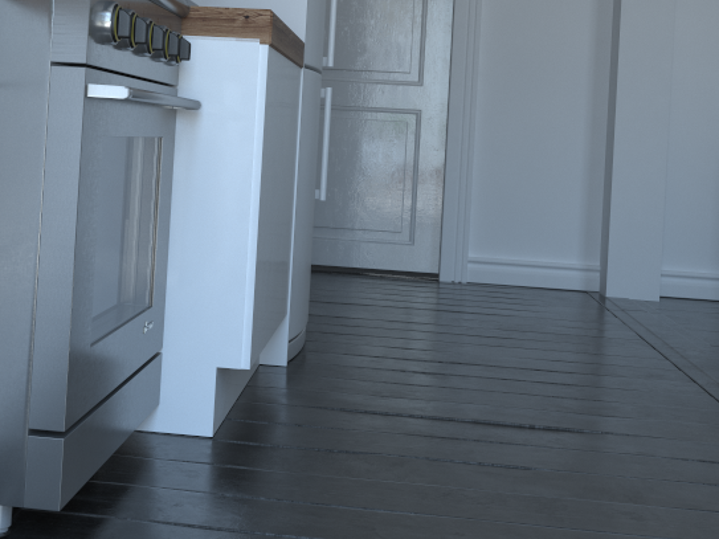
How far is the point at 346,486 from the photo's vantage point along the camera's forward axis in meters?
2.17

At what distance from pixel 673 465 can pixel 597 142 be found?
302cm

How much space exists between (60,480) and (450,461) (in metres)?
0.92

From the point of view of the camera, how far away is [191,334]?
7.89 feet

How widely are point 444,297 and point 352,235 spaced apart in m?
0.79

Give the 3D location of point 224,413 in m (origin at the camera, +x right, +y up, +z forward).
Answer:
(-0.30, -0.31, 2.58)

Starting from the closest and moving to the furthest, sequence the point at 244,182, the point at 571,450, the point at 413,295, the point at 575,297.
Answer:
1. the point at 244,182
2. the point at 571,450
3. the point at 413,295
4. the point at 575,297

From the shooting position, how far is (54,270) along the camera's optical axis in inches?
66.4

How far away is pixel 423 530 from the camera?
1970mm

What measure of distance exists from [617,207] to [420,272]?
0.93 metres

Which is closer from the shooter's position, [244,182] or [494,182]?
[244,182]

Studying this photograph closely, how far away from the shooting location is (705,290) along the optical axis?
17.6 ft

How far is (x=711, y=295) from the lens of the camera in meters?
5.37

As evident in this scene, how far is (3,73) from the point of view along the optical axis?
5.43 feet

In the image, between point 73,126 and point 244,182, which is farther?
point 244,182

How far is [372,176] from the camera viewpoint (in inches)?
214

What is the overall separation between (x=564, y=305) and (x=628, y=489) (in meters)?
2.60

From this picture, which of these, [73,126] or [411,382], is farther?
[411,382]

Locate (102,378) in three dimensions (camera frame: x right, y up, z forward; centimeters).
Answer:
(-42, -18, 191)

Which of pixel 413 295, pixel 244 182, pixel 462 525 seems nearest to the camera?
pixel 462 525

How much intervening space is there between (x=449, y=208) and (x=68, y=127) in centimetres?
379

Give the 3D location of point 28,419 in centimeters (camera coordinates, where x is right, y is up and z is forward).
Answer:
(-48, -22, 171)

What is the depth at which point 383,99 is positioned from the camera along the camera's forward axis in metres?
5.40
